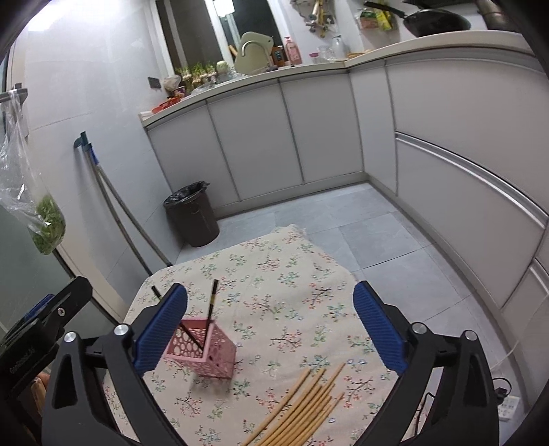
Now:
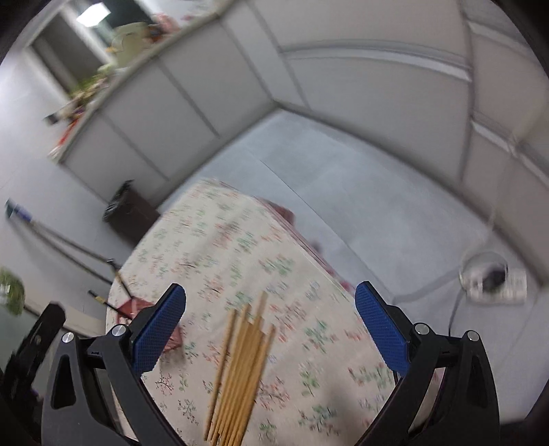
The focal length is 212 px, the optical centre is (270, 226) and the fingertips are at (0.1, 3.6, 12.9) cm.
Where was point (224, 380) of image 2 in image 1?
[272, 427]
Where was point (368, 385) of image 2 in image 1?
out of view
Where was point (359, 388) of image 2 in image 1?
out of view
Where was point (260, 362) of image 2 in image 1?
[320, 421]
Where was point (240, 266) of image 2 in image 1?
[325, 331]
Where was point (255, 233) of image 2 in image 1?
[346, 306]
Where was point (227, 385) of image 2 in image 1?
[274, 432]
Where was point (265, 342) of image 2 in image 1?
[331, 405]
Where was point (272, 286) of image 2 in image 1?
[353, 360]
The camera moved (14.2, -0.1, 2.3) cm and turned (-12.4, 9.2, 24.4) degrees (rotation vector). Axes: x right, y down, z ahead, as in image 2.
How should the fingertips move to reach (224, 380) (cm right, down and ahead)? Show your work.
Match in image 1: (272, 427)
Lens distortion: too large to triangulate
Depth by eye ~ 24.0 cm
Right of the camera ~ -6.6 cm
Down from the camera ~ 22.0 cm
Offset = (right, down, depth) - fingertips = (-6.6, 22.0, 24.0) - (0.1, 3.6, 12.9) = (-6.7, 18.4, 11.1) cm
Between the fingers? no
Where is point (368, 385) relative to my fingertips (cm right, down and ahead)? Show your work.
Match in image 1: out of view, so can't triangulate
Depth by eye ~ 16.7 cm
Right of the camera ~ 10.8 cm
Down from the camera ~ 17.6 cm
Offset = (right, down, depth) - fingertips = (10.8, 17.6, 16.7) - (0.1, 3.6, 12.9) = (10.7, 14.0, 3.8) cm
Between the fingers? no
